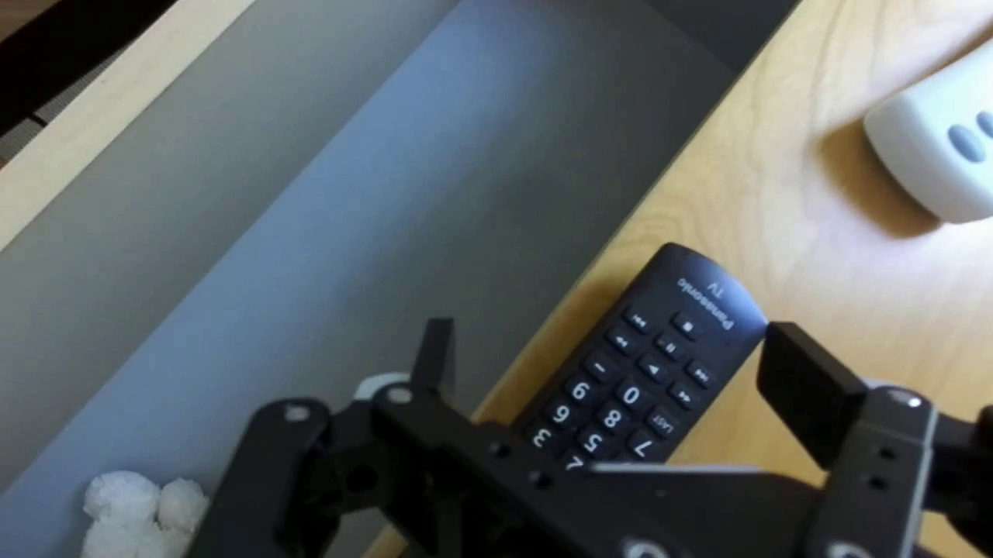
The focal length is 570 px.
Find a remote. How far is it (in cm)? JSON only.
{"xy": [615, 409], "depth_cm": 19.6}
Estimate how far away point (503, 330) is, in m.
0.456
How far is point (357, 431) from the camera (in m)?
0.111
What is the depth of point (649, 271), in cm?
20.9
